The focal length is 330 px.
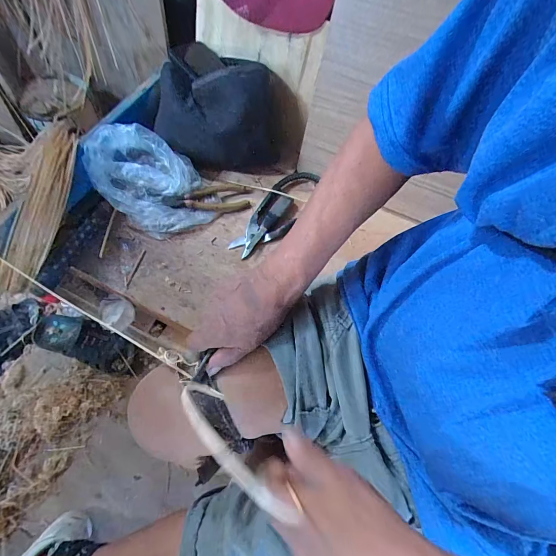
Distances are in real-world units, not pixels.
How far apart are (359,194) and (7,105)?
3.882ft

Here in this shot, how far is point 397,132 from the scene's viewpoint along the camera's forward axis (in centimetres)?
28.4

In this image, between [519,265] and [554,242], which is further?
[519,265]

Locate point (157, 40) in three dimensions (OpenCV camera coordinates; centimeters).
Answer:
(-26.4, -51.9, 71.6)

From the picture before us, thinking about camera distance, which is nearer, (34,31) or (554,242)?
(554,242)

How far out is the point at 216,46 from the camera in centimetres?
63.1

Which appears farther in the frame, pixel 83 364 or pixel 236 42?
pixel 83 364

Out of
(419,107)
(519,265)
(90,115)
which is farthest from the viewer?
(90,115)

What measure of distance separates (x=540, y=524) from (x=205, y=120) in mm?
657

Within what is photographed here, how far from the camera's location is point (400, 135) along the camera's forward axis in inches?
11.23

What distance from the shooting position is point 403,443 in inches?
11.82

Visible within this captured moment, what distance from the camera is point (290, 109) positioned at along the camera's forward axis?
611 mm

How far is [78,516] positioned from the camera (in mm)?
593

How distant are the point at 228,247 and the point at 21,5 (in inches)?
30.26

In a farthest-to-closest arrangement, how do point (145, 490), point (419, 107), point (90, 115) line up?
1. point (90, 115)
2. point (145, 490)
3. point (419, 107)

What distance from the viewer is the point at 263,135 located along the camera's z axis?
0.63m

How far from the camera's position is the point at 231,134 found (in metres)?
0.62

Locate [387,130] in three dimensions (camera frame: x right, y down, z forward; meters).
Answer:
(0.096, -0.129, 0.287)

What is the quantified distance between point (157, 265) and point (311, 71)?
0.42m

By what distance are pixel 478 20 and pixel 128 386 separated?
0.80 metres

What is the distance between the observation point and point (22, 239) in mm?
469

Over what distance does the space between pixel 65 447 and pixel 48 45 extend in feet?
3.08

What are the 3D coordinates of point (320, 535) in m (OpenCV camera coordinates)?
(0.029, 0.175, 0.223)
